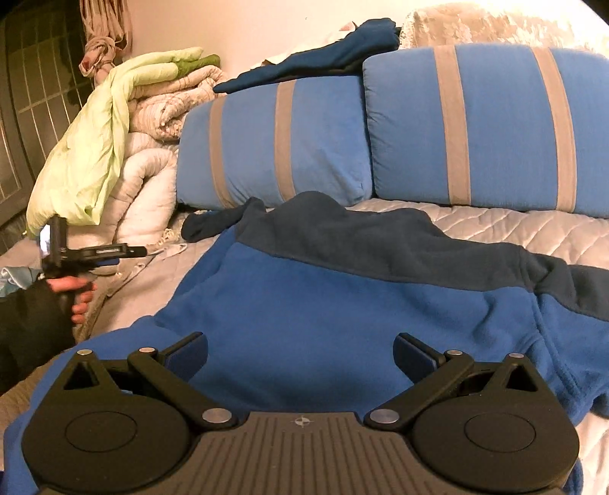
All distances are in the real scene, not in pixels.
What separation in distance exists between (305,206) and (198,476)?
389 mm

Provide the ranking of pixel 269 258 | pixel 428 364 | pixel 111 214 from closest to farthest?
pixel 428 364 → pixel 269 258 → pixel 111 214

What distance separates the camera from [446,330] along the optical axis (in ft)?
0.81

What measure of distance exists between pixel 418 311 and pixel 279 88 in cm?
57.6

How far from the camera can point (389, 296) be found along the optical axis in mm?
298

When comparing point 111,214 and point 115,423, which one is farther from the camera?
point 111,214

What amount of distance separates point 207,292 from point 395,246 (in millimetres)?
248

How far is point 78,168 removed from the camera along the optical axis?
19.31 inches

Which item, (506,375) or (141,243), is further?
(141,243)

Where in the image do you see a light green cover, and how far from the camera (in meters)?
(99, 141), 0.509 meters

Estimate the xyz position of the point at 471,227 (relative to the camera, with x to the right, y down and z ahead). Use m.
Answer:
(0.275, -0.061, 0.410)

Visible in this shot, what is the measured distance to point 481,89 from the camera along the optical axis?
35.1cm

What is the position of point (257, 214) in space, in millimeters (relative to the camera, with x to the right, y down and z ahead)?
(-88, -91, 505)

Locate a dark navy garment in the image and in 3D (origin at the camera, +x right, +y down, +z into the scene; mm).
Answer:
[324, 61], at (41, -446, 508)

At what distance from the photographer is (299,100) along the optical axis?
1.825 feet

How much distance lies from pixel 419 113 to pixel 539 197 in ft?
0.87

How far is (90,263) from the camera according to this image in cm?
33.4

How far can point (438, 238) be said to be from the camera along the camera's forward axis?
333mm

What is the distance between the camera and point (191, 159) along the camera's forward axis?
717 mm
